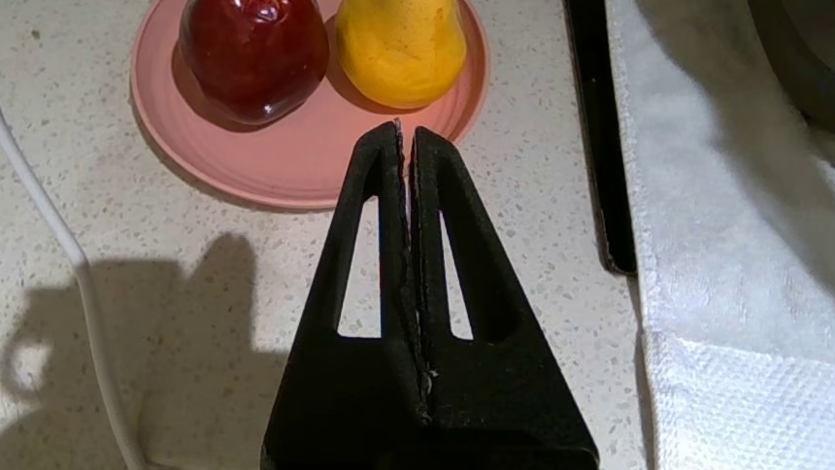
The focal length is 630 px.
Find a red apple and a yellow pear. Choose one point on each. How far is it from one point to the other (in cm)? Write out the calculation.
Red apple: at (254, 50), depth ≈ 29.6 cm
Yellow pear: at (397, 18), depth ≈ 30.4 cm
Offset in the image plane ≈ 6.9 cm
Depth offset = 30.4 − 29.6 = 0.8 cm
Total distance = √(offset in the image plane² + depth offset²) = √(6.9² + 0.8²) = 6.9 cm
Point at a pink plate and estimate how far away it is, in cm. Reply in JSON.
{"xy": [277, 164], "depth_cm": 34.4}
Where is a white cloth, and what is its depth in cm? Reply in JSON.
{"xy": [794, 229], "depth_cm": 32.0}
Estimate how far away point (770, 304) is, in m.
0.302
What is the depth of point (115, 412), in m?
0.282
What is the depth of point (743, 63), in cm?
37.3
